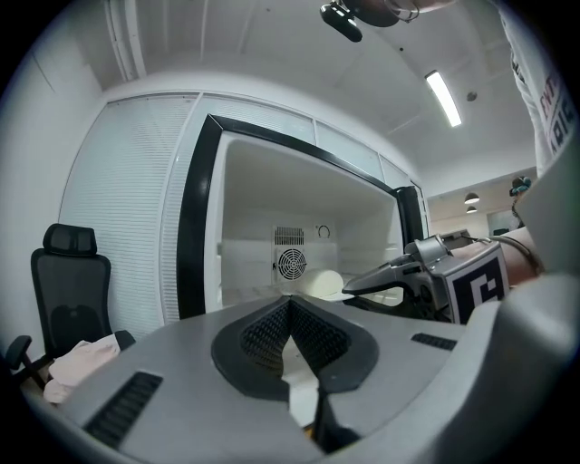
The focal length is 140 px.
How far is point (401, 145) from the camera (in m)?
2.028
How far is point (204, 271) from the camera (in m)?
0.095
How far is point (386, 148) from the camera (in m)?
1.766
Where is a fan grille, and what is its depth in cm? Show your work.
Location: (293, 261)
Edges: (292, 248), (292, 279)
Apparent size = 279 − 248 = 31 px
Real size ≈ 8.0 cm
Depth = focal length × real size / apparent size = 140 × 8.0 / 31 = 36.1 cm
